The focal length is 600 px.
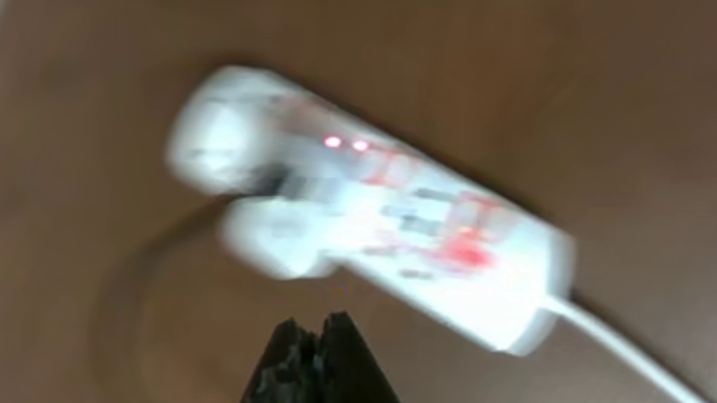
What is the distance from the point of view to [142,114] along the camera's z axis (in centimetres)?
37.2

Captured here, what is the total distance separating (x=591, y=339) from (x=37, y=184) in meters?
0.361

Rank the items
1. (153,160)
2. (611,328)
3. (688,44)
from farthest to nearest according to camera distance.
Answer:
(153,160), (611,328), (688,44)

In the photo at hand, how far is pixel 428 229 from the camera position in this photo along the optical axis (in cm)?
30.8

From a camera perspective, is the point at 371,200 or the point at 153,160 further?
the point at 153,160

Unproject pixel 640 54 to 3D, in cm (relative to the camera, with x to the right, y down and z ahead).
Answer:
(13.7, -7.3, 30.1)

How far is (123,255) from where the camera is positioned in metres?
0.385

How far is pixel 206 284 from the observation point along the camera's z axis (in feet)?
1.220

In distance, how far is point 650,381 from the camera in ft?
1.035

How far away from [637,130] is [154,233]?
11.16 inches

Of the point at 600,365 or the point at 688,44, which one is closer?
the point at 688,44

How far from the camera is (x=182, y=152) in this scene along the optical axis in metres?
0.365

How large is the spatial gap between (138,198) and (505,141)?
0.230 meters

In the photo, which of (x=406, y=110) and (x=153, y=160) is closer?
(x=406, y=110)

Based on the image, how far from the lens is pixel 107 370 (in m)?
0.397

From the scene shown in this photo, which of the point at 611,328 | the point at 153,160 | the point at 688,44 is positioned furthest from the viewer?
the point at 153,160

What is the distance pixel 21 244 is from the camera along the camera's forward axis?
40.7 cm

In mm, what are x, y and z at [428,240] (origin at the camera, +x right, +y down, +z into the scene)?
(34, 19, 309)

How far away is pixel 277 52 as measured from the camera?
0.346 meters

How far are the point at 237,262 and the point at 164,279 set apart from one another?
0.055 m

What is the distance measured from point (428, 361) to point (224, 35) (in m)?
0.225

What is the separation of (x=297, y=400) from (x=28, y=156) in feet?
1.317

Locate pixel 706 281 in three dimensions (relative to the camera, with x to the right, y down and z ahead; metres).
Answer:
(0.165, 0.037, 0.305)
